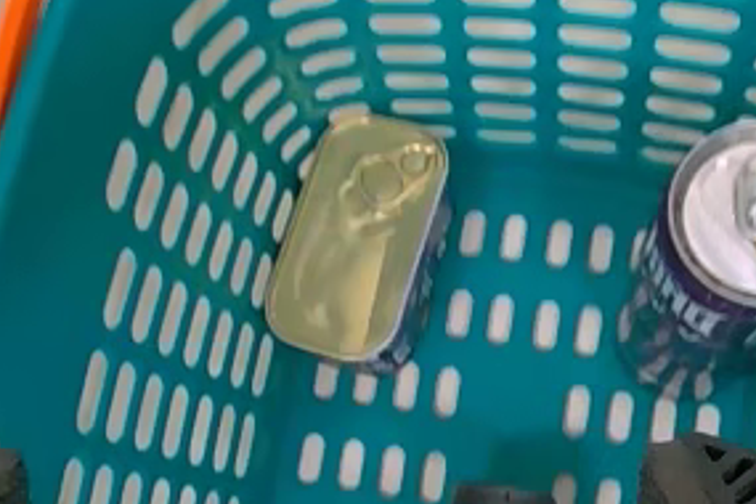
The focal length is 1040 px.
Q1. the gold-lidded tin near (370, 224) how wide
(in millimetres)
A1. Approximately 61 mm.

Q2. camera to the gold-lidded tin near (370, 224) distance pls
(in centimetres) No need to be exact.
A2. Approximately 41 cm.

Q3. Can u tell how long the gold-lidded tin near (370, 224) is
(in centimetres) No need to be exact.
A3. Approximately 10 cm.

